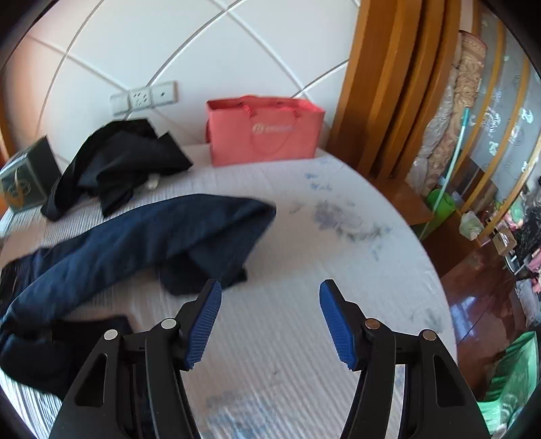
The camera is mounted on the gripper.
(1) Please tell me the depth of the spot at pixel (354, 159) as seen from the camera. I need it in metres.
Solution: 0.752 metres
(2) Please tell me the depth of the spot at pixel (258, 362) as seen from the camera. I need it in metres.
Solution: 0.223 metres
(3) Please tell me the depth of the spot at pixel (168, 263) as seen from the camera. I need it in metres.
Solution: 0.255 metres
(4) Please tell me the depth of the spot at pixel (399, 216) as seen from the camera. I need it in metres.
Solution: 0.416 metres
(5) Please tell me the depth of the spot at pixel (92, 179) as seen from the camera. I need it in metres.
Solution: 0.291 metres
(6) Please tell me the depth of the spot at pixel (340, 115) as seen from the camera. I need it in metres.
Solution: 0.608 metres
